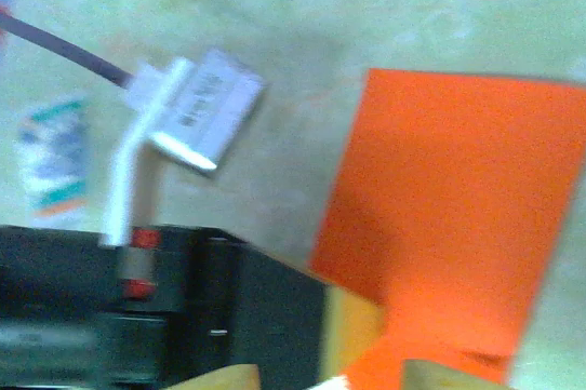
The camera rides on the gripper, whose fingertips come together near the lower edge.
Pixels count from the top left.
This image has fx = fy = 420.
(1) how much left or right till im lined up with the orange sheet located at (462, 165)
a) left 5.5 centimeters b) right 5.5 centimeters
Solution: b) right 5.5 centimeters
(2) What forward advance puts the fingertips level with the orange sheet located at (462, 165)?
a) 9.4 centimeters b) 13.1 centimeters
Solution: a) 9.4 centimeters
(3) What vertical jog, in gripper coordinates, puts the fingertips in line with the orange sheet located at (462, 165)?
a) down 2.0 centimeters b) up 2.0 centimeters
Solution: b) up 2.0 centimeters
